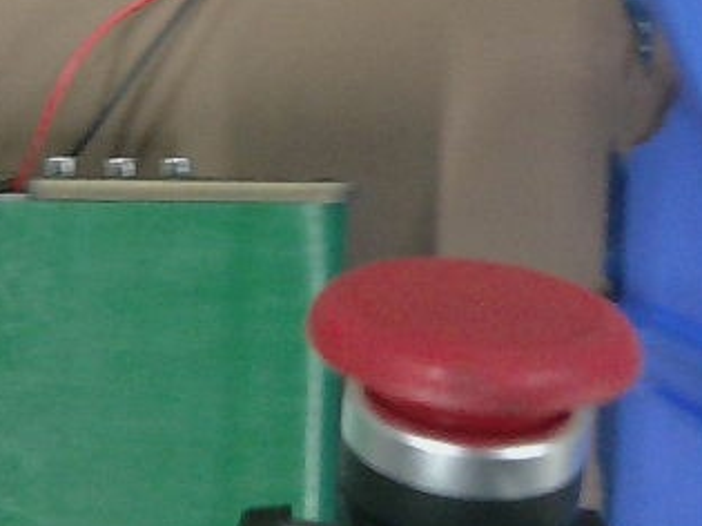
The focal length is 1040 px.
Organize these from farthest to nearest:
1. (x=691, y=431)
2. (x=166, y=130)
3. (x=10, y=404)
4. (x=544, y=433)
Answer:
(x=166, y=130)
(x=691, y=431)
(x=10, y=404)
(x=544, y=433)

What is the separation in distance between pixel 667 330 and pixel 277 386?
110mm

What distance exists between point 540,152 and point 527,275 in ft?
0.652

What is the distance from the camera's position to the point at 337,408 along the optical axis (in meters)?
0.267

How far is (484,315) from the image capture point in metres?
0.136

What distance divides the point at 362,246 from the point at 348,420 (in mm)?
206

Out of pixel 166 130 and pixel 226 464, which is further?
pixel 166 130

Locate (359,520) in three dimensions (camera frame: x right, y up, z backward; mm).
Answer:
(1, -33, -135)

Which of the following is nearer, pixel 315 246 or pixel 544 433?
pixel 544 433

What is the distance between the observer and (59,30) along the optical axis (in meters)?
0.318

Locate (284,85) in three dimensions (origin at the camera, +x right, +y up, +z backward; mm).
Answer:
(-21, 57, -330)

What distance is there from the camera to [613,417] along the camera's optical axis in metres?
0.351

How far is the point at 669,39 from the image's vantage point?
0.280 metres

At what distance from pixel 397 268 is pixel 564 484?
0.127 feet

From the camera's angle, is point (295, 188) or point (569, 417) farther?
point (295, 188)

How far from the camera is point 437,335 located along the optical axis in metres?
0.129

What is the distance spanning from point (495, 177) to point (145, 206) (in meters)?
0.131

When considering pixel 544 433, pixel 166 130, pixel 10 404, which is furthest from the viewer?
pixel 166 130

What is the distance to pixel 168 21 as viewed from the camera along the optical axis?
0.322 m

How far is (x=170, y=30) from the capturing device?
1.058 ft

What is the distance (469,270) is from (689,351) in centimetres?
14.2

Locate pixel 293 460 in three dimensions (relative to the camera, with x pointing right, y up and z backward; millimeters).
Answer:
(-15, -51, -274)

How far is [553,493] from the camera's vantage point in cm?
12.9
